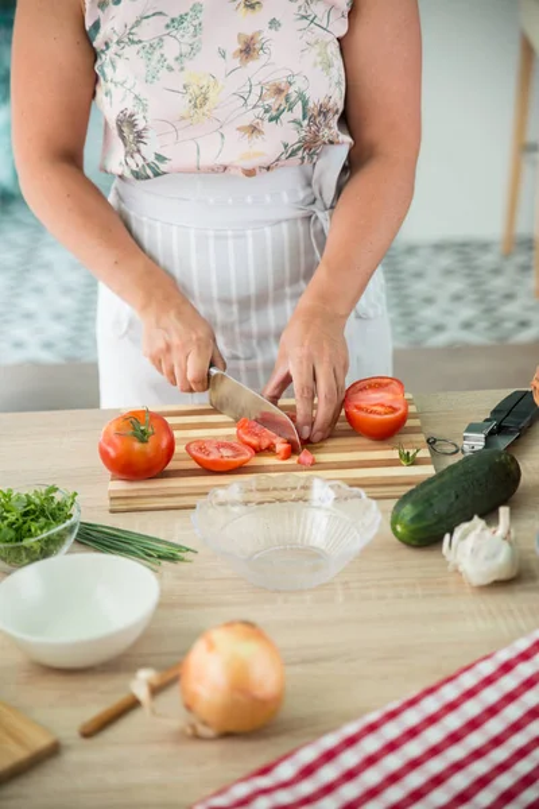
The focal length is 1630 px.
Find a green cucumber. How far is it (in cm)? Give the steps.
Position in the image: (456, 496)
Endpoints: (394, 533), (518, 461)
Apparent size = √((518 − 394)² + (533 − 461)²) = 143 px
Real size ≈ 13.1 cm
Distance from the camera = focal length × real size ÷ apparent size = 1630 × 13.1 ÷ 143 = 149.3 cm
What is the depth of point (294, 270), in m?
1.977
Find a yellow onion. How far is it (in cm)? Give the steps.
Position in the image: (232, 681)
Endpoints: (209, 736), (254, 624)
Apparent size = √((254 − 209)² + (736 − 624)²) = 121 px
Real size ≈ 9.0 cm
Distance from the camera = focal length × real size ÷ apparent size = 1630 × 9.0 ÷ 121 = 121.2 cm
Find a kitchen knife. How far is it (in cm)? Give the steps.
Position in the image: (249, 406)
Endpoints: (210, 380), (301, 445)
Apparent size = √((301 − 210)² + (445 − 380)²) = 112 px
Real size ≈ 11.5 cm
Distance from the camera = focal length × real size ÷ apparent size = 1630 × 11.5 ÷ 112 = 167.4 cm
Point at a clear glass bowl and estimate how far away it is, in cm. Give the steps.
Position in the image: (287, 529)
Endpoints: (194, 527), (377, 529)
Apparent size = √((377 − 194)² + (529 − 527)²) = 183 px
Real size ≈ 16.8 cm
Distance from the camera = focal length × real size ÷ apparent size = 1630 × 16.8 ÷ 183 = 149.6 cm
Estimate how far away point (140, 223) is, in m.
1.952
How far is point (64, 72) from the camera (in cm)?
183.3
